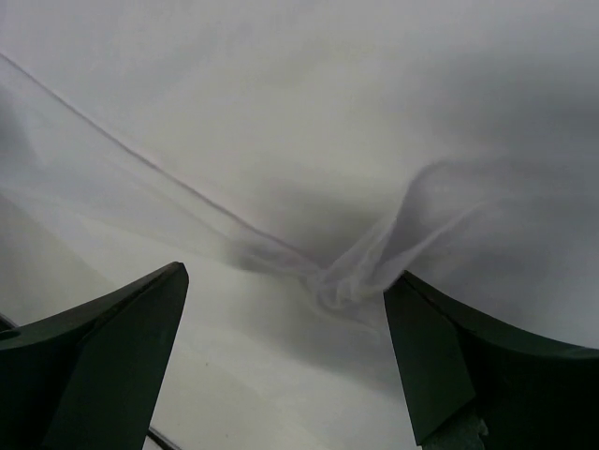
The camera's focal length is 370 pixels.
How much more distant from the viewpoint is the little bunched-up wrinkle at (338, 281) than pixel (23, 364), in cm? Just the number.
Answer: 11.3
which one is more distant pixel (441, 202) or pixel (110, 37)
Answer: pixel (110, 37)
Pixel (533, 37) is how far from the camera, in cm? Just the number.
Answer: 10.7
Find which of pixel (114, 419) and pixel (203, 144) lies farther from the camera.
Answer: pixel (203, 144)
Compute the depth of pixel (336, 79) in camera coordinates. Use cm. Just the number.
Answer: 13.9
